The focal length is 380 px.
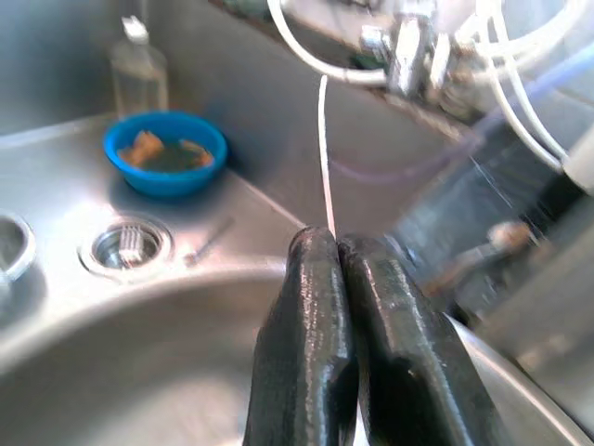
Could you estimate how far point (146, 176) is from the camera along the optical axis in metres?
0.49

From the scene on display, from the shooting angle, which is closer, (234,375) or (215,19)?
(234,375)

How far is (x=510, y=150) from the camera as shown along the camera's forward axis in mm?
322

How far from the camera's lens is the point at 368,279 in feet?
0.23

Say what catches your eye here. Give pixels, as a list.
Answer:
- thin metal utensil (323, 148)

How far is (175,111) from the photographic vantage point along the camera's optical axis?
638 mm

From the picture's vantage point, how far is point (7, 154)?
518 mm

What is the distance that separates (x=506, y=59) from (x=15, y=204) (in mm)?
542

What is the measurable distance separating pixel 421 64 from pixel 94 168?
1.596ft

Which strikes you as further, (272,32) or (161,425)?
(272,32)

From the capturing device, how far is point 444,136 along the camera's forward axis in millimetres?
361

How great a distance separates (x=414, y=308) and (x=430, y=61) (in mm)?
208

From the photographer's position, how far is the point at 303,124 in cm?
46.7

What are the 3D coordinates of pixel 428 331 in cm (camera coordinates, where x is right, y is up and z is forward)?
(2.2, -1.9, 6.1)

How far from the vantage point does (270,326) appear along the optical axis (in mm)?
67

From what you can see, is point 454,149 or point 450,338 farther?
point 454,149

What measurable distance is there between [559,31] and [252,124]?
378mm

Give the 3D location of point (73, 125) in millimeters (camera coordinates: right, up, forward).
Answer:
(-354, 145, 587)
